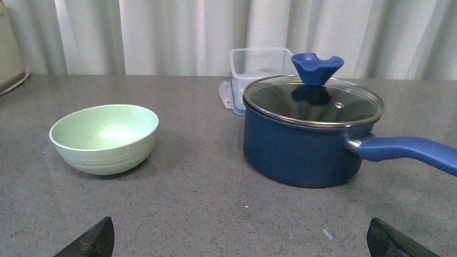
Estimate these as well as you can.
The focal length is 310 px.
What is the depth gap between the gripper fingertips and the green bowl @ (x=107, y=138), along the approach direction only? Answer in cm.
Around 32.5 centimetres forward.
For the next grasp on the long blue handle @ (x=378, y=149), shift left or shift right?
I'd say right.
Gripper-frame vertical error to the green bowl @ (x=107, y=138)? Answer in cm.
Shift 13.3 centimetres down.
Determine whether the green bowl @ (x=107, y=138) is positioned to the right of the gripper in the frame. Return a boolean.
false
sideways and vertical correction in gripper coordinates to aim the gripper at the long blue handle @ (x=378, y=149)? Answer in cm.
Move 15.6 centimetres right and 7.4 centimetres down.
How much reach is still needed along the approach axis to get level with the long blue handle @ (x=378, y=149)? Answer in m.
Around 0.187 metres to go.
